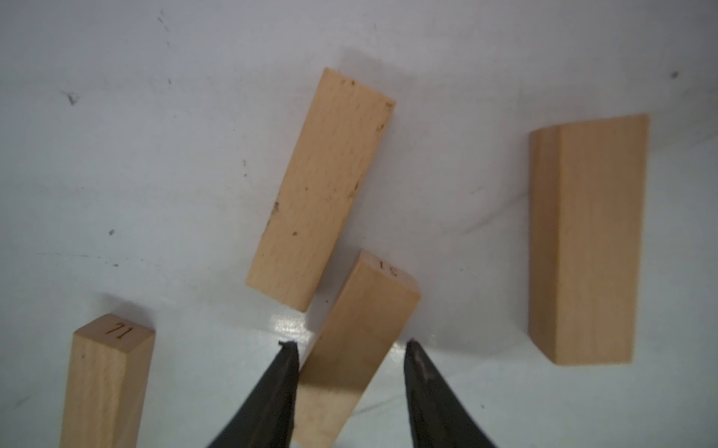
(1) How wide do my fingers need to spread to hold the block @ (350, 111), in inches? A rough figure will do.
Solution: 1 inch
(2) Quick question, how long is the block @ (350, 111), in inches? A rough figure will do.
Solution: 3 inches
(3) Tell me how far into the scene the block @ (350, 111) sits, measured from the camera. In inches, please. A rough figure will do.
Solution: 3 inches
